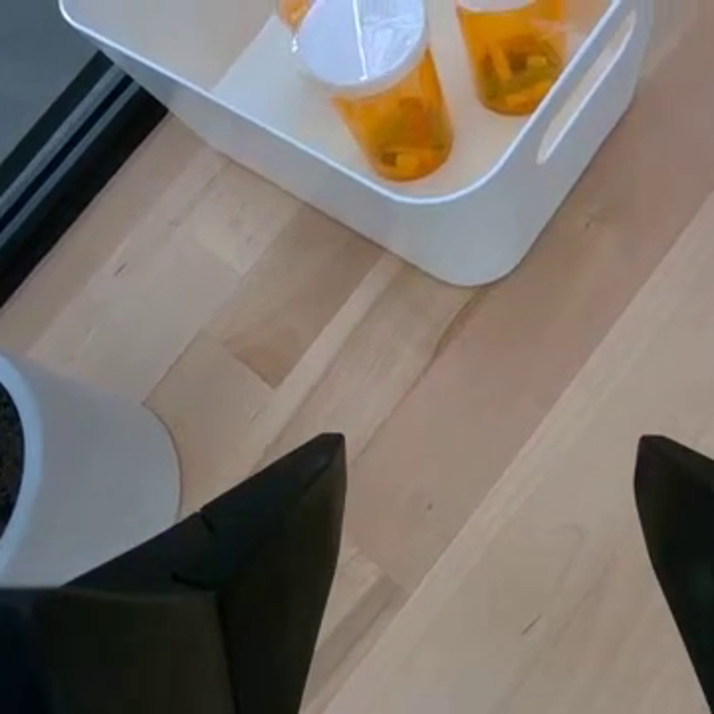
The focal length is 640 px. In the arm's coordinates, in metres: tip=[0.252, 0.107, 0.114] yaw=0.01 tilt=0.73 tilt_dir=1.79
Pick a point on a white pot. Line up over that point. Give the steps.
White pot: pixel (96, 504)
Spot straight below the gripper: (527, 542)
Offset right in the image: about -0.139 m
Offset up in the image: about 0.009 m
Image right, in the arm's axes = (cos(yaw), sin(yaw)) = (cos(0.01), sin(0.01)) = (1.000, 0.010)
Image up, in the arm's axes = (-sin(yaw), cos(yaw)) = (-0.010, 1.000)
Move = offset right * image right + offset up * image up = -0.139 * (1.000, 0.010) + 0.009 * (-0.010, 1.000) = (-0.139, 0.008) m
Target = tip + move = (0.252, 0.107) + (-0.139, 0.008) = (0.113, 0.115) m
Length of the move = sqrt((-0.139)^2 + 0.008^2) = 0.139 m
Lined up before the move (within 0.02 m)? 0.139 >= 0.02, so no
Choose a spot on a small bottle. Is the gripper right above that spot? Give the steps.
Small bottle: pixel (359, 36)
Spot straight below the gripper: (527, 542)
Offset right in the image: about -0.044 m
Offset up in the image: about 0.160 m
Image right, in the arm's axes = (cos(yaw), sin(yaw)) = (cos(0.01), sin(0.01)) = (1.000, 0.010)
Image up, in the arm's axes = (-sin(yaw), cos(yaw)) = (-0.010, 1.000)
Move = offset right * image right + offset up * image up = -0.044 * (1.000, 0.010) + 0.160 * (-0.010, 1.000) = (-0.046, 0.160) m
Target = tip + move = (0.252, 0.107) + (-0.046, 0.160) = (0.206, 0.267) m
Length of the move = sqrt((-0.046)^2 + 0.160^2) = 0.166 m
Lined up (within 0.02 m)? 0.166 >= 0.02, so no
